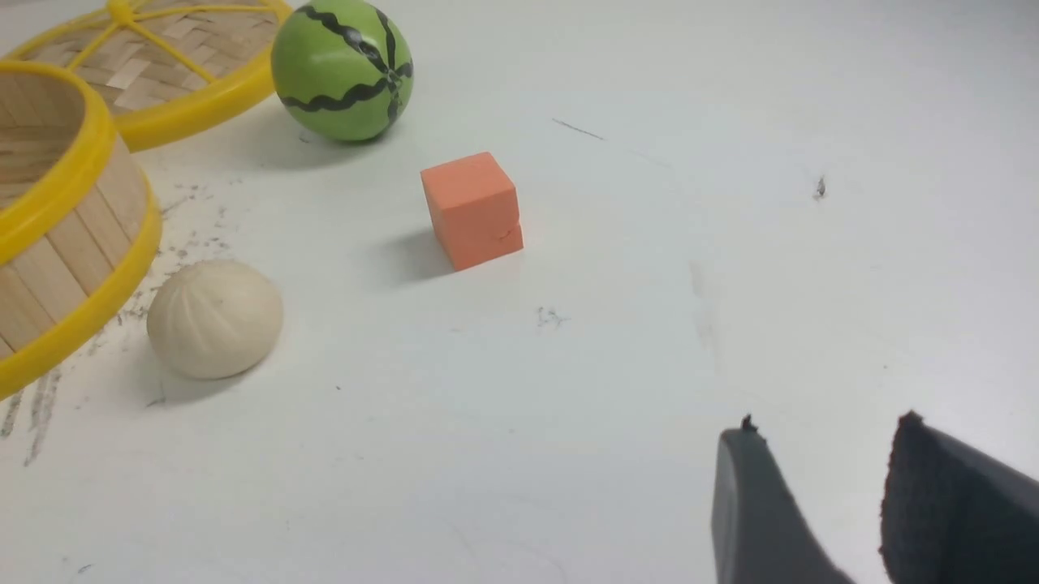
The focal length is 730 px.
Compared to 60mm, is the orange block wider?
No

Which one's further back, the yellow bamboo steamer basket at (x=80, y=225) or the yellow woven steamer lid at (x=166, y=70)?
The yellow woven steamer lid

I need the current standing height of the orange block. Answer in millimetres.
38mm

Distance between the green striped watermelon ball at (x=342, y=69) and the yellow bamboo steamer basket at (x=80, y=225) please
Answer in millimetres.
144mm

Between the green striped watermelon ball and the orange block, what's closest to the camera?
The orange block

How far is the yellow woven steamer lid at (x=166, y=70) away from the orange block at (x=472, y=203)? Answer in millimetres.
276mm

